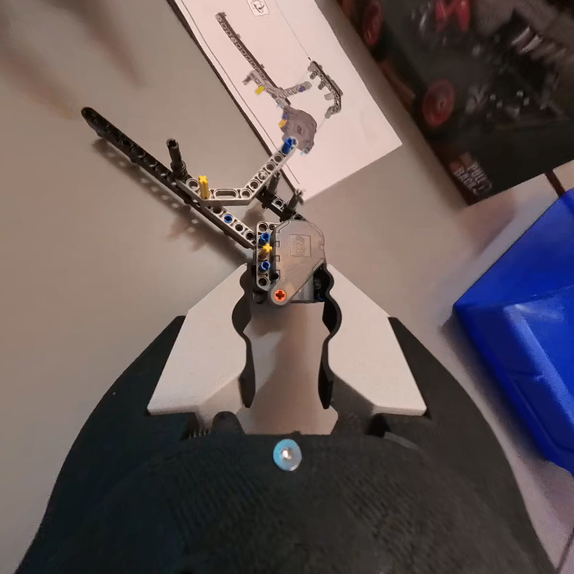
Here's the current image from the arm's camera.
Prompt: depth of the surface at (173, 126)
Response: approximately 17 cm

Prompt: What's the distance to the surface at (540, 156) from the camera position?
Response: approximately 19 cm

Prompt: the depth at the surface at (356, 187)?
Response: approximately 21 cm

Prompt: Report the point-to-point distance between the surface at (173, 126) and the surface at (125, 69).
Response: approximately 5 cm

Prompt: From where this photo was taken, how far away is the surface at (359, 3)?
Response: approximately 22 cm

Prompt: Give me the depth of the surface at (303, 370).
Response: approximately 17 cm

